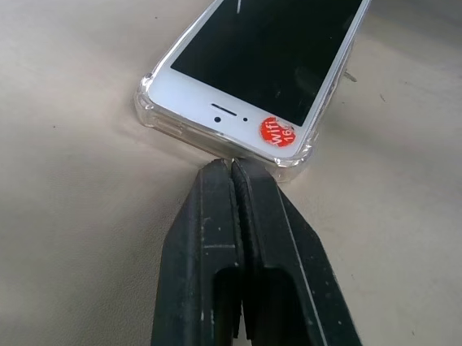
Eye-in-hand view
[INFO] the small red sticker width across: 1.1cm
[INFO] the phone camera depth: 11.1cm
[INFO] straight-line distance the small red sticker at <278, 134> to the phone at <247, 79>: 2.4cm
